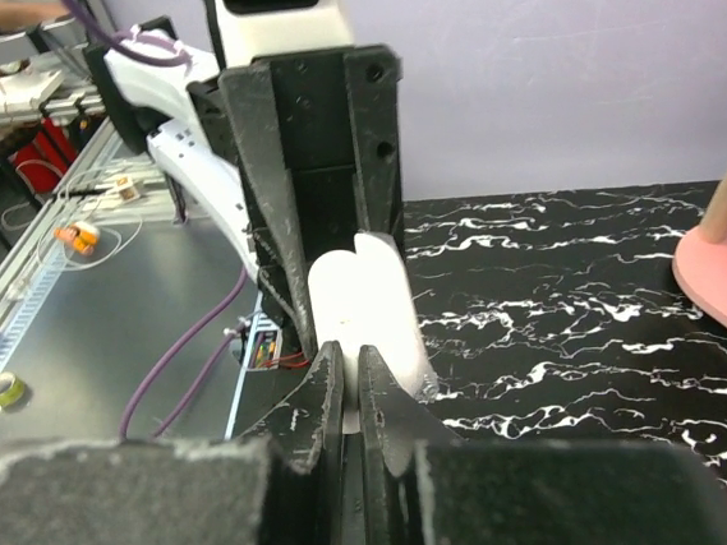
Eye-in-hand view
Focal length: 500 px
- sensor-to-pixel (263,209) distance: 8 inches
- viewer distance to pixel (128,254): 31 inches
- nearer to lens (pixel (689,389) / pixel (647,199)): pixel (689,389)
